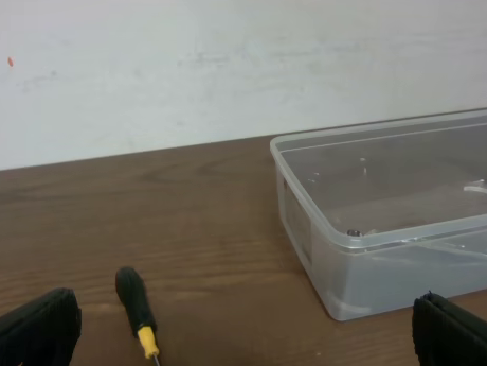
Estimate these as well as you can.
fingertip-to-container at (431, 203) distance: 39.8 centimeters
